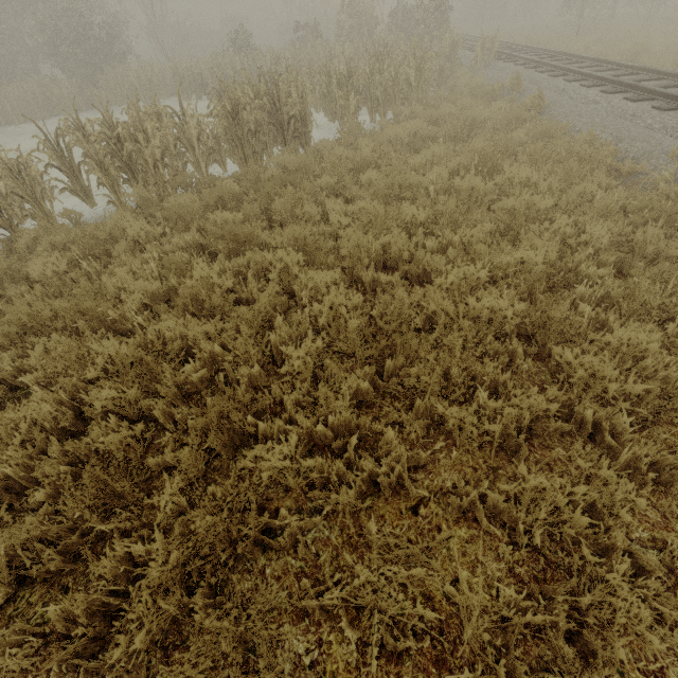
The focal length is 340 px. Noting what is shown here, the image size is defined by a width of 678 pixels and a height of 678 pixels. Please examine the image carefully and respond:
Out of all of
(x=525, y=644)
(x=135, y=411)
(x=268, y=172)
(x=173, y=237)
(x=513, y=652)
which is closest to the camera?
(x=513, y=652)

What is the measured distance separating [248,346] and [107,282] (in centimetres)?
249

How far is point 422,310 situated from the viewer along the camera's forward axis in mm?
4156

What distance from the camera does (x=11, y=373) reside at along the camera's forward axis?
13.0 feet

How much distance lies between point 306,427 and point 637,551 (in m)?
2.46

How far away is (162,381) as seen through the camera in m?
3.56

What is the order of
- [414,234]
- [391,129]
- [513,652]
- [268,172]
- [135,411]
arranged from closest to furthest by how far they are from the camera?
[513,652] < [135,411] < [414,234] < [268,172] < [391,129]

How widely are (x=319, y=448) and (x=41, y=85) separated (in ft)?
91.0

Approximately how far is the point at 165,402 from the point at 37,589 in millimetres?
1614

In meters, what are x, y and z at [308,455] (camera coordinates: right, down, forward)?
(-0.28, 1.07, 3.14)

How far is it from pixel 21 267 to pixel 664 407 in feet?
29.6

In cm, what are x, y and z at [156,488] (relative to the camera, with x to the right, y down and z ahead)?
(-164, 134, 304)

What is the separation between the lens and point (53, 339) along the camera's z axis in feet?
13.3

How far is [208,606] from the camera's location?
90.4 inches

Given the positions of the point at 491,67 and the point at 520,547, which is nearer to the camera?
the point at 520,547

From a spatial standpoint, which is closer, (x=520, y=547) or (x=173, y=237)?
(x=520, y=547)

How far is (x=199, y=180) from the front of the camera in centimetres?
816

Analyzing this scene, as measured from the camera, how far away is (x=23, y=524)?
8.11 feet

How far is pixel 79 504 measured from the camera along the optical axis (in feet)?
8.00

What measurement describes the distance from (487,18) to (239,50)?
27.4 metres

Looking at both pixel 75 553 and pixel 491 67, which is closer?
pixel 75 553

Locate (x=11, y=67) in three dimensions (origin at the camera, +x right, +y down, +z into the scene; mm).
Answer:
(-20175, -16720, 20859)

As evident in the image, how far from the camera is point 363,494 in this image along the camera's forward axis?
2.84 m
